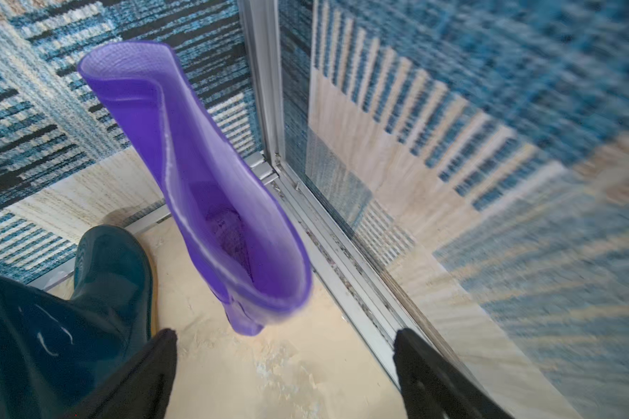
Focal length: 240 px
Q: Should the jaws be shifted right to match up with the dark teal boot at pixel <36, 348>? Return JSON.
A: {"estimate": false}
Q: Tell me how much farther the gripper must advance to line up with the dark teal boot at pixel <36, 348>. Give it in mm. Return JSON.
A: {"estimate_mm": 49}
